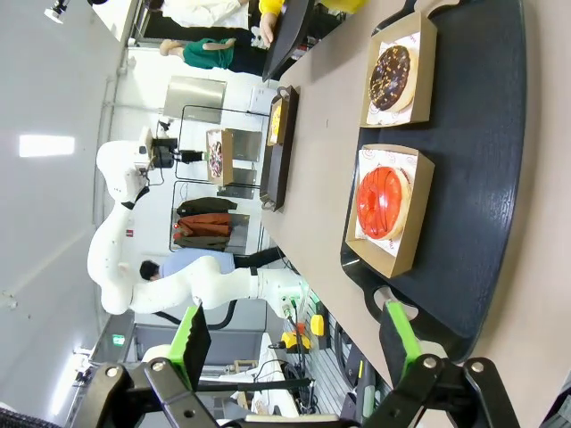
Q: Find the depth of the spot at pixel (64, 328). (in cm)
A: Around 282.5 cm
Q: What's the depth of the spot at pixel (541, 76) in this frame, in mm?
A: Around 192 mm
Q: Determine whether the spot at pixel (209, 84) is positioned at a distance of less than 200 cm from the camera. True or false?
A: False
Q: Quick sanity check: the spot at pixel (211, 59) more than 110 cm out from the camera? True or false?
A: True
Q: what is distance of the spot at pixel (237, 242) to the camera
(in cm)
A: Around 461.6 cm
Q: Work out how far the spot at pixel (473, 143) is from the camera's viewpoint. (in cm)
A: Around 27.6 cm
